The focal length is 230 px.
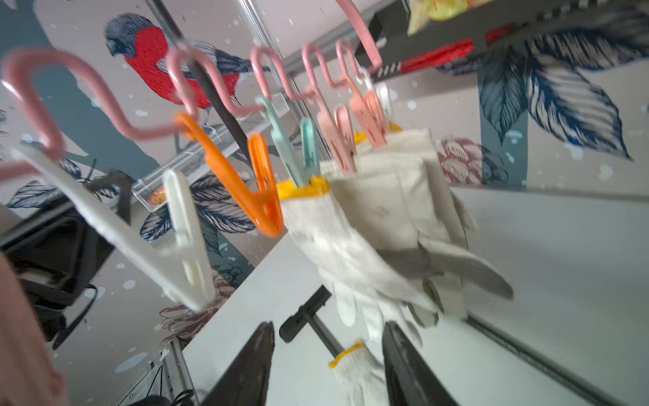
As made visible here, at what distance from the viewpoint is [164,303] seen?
64.1cm

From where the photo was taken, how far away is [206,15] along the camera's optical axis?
2.060 feet

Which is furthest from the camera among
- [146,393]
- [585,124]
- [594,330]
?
[146,393]

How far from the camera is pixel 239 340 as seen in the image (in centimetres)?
55.5

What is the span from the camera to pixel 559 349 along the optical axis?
0.304 meters

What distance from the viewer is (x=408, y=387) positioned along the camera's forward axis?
0.062m

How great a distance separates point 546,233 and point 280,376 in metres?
0.559

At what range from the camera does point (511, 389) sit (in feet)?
0.977

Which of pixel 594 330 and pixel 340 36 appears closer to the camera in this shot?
pixel 594 330

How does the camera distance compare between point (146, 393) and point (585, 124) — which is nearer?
point (585, 124)

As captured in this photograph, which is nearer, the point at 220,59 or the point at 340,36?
the point at 340,36

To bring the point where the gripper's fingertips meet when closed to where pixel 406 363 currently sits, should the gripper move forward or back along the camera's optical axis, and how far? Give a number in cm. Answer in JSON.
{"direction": "back", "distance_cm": 2.7}

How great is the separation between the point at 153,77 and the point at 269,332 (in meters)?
0.716

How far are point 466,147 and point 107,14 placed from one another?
0.884 meters

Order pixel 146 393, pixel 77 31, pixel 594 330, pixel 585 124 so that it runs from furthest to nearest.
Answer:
pixel 146 393, pixel 77 31, pixel 585 124, pixel 594 330

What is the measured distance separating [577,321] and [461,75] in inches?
17.67

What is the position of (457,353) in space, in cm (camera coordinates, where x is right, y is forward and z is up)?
(20.3, 34.9, -21.9)

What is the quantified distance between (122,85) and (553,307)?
0.932 metres

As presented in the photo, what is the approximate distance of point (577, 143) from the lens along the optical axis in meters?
0.437

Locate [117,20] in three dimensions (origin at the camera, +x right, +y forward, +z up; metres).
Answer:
(-0.475, 0.518, 0.382)

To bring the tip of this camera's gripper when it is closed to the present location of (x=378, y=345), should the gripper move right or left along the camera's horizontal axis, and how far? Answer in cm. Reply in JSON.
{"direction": "right", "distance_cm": 9.4}

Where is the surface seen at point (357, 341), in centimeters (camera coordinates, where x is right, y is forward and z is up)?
(6.0, 43.0, -24.7)

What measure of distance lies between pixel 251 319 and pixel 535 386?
54.8cm

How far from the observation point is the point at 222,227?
0.723 m

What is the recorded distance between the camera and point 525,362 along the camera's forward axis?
310 millimetres

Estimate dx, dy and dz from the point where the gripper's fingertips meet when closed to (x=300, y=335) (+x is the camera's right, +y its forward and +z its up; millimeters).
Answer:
(-55, 397, -220)

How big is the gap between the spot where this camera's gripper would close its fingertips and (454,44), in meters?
0.386
